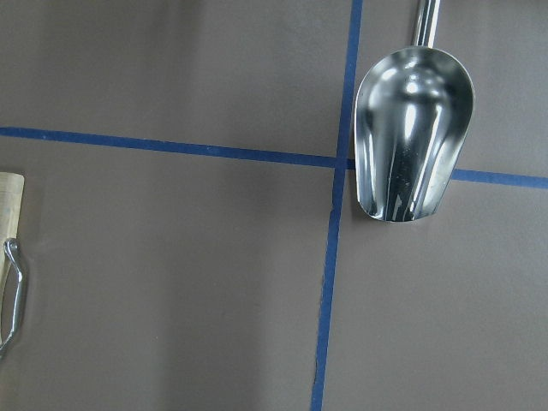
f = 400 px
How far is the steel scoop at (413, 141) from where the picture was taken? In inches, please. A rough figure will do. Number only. 13
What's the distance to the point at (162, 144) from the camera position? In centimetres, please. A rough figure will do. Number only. 38
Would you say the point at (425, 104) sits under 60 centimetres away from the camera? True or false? true
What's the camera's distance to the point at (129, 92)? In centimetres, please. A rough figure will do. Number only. 39
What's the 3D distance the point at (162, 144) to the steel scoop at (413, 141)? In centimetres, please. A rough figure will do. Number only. 23
